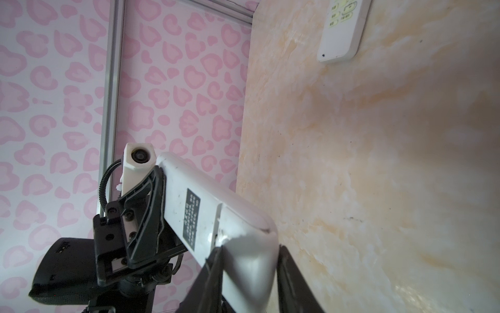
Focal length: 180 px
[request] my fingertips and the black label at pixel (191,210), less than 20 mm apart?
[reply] no
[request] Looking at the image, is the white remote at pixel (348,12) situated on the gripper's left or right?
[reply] From what I can see, right.
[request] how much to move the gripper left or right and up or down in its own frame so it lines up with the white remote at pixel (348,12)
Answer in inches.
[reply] You'd move 4.5 in to the right and 5.3 in up.
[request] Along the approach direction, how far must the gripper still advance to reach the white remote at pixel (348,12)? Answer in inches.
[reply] About 7.2 in, forward only.
